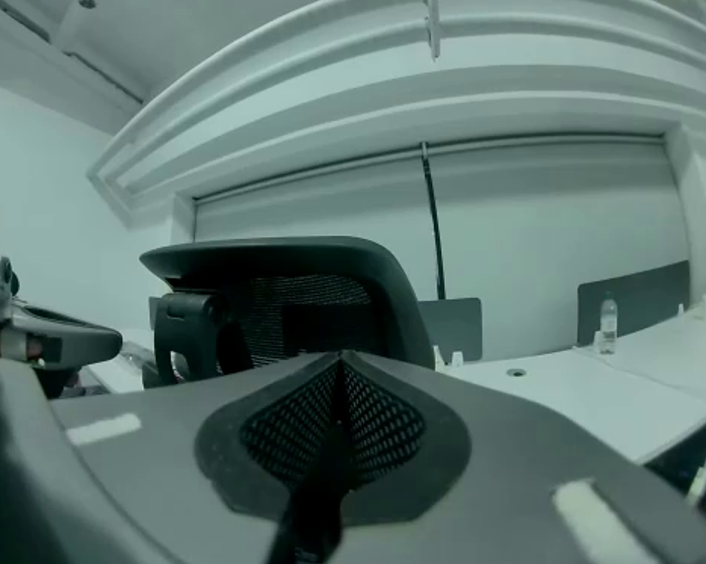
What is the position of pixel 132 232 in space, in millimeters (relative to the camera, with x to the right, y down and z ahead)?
(-2026, -383, 1555)

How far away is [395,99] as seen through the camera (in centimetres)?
87.4

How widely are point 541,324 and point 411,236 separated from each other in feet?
2.500

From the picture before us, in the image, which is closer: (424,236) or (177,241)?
(424,236)

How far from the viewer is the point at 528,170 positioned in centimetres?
88.9

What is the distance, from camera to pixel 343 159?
1.148 m

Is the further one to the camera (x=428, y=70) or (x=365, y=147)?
(x=365, y=147)

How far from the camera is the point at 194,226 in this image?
5.020ft

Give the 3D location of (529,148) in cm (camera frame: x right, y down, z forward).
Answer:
(91.3, -63.8, 87.3)

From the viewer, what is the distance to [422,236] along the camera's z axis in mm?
1074

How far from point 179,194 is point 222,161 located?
1.709 feet

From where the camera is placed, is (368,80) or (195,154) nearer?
(368,80)

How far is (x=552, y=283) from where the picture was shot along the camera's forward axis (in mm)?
894

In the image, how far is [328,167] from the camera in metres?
1.176

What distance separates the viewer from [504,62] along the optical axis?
617mm

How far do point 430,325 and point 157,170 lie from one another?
2113mm

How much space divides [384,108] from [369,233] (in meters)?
0.648

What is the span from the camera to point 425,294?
3.541ft

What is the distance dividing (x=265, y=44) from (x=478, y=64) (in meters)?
0.900

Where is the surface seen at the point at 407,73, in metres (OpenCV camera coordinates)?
(0.254, -0.908, 0.748)

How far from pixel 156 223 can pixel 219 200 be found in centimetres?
60.3
